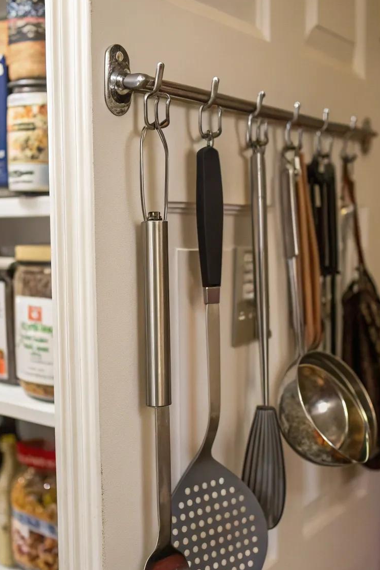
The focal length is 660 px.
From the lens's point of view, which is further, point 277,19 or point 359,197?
point 359,197

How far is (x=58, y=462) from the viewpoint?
0.71m

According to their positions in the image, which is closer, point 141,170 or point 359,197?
point 141,170

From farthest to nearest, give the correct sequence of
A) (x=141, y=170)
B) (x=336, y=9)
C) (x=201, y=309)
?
(x=336, y=9)
(x=201, y=309)
(x=141, y=170)

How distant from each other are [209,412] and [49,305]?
0.24m

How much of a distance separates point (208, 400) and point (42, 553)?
0.32 metres

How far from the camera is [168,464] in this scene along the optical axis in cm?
70

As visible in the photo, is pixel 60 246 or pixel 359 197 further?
pixel 359 197

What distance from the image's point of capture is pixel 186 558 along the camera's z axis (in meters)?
0.72

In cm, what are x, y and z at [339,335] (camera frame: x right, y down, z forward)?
(25, 9, 109)

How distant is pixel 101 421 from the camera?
67 cm

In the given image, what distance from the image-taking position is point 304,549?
3.32 feet

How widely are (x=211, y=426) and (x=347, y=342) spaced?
0.38 m

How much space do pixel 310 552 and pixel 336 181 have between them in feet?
1.98

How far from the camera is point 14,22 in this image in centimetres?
80

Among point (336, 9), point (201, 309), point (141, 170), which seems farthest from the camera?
point (336, 9)

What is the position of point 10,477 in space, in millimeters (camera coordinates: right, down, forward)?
(-269, 288, 982)

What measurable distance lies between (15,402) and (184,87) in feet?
1.40

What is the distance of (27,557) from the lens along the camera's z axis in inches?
35.5

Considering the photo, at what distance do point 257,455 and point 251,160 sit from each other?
38 cm

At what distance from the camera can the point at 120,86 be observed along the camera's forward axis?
2.19 feet

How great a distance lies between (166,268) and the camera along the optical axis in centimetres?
68

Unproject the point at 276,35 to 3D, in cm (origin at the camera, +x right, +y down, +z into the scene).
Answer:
(12, -35, 93)
